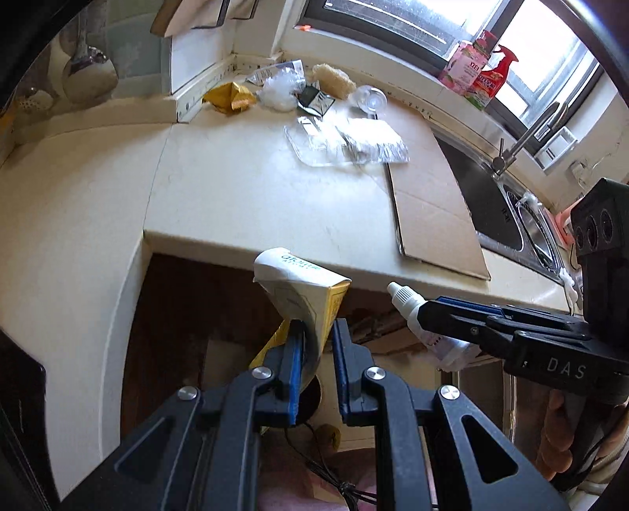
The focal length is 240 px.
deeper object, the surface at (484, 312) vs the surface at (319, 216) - the surface at (319, 216)
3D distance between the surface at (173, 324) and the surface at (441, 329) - 399 millimetres
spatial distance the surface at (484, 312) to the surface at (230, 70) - 565 millimetres
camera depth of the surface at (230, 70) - 359 millimetres
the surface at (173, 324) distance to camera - 361 millimetres
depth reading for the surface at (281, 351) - 93 millimetres
